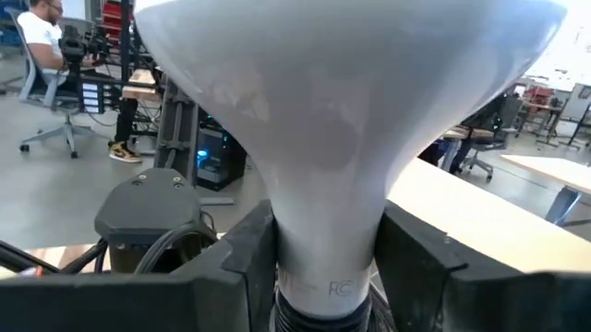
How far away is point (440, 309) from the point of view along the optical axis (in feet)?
0.203

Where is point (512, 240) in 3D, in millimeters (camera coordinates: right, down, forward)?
(604, 210, 815)

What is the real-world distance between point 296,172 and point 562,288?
5.0cm

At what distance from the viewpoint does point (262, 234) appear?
0.250 feet

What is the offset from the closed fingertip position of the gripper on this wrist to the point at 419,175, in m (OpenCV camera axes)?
(0.494, 0.026, 1.083)

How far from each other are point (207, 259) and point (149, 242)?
0.141 m

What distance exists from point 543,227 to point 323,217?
116.7cm

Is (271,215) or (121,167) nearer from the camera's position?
(271,215)

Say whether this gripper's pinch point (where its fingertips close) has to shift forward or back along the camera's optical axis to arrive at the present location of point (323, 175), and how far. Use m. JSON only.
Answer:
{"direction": "back", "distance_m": 0.038}

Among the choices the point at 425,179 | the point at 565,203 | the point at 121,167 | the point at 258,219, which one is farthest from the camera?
the point at 121,167

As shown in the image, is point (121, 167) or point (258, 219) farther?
point (121, 167)

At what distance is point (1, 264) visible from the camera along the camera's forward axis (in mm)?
396

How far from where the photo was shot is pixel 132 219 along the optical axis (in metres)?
0.177

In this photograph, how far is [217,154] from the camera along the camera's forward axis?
2.287 metres

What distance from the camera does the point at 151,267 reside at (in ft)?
0.609

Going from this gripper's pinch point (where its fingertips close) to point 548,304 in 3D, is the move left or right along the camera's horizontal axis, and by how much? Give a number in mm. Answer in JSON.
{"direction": "right", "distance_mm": 23}

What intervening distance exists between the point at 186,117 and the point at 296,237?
296 mm

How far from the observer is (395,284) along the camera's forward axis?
0.269ft

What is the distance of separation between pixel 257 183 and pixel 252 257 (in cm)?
254.2

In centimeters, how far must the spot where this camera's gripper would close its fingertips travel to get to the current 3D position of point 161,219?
11.8

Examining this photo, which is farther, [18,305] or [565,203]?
[565,203]

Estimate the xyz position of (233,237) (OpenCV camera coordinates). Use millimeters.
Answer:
(-15, 18, 73)

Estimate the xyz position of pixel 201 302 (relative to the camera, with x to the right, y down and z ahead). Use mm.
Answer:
(-12, 18, 38)

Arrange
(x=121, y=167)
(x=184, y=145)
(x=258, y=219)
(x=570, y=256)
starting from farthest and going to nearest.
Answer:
1. (x=121, y=167)
2. (x=570, y=256)
3. (x=184, y=145)
4. (x=258, y=219)

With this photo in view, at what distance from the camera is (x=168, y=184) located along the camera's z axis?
208mm

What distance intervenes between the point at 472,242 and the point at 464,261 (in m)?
0.844

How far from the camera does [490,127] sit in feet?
9.758
